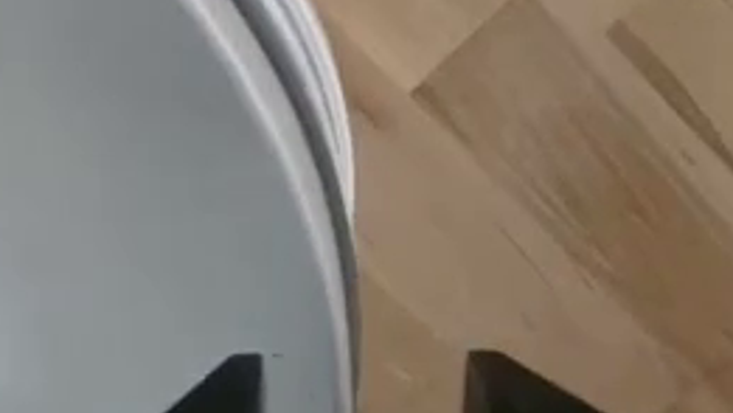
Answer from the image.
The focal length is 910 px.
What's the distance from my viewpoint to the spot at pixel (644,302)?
25.4 centimeters
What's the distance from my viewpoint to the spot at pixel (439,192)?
24.6 centimeters
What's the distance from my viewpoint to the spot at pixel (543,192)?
24.4 centimeters
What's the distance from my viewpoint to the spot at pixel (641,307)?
25.5 centimeters
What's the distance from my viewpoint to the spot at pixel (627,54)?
22.9 centimeters
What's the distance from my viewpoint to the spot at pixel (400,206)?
24.9 centimeters
